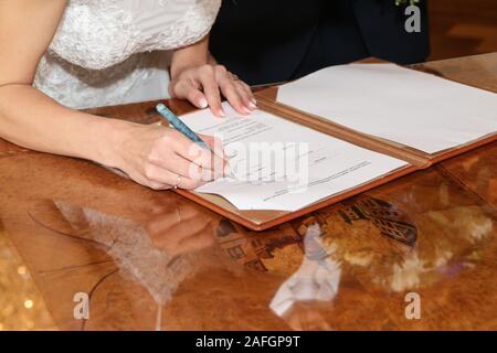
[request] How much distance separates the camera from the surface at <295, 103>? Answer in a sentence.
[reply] The camera sees the surface at <295, 103> at a depth of 1.78 m.
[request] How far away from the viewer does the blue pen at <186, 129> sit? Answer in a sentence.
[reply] The camera sees the blue pen at <186, 129> at a depth of 1.57 m.
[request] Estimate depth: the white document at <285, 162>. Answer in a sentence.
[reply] In camera coordinates, the white document at <285, 162> has a depth of 1.57 m.
